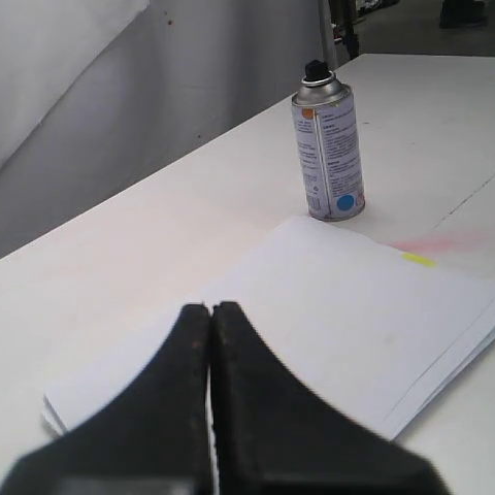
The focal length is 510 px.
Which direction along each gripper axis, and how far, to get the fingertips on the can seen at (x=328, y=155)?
11.7 centimetres to the right / 3.9 centimetres down / 38.7 centimetres forward

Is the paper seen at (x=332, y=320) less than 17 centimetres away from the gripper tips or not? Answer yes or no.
No

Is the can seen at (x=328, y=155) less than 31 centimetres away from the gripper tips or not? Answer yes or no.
No

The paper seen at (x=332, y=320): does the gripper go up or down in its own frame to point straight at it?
Down

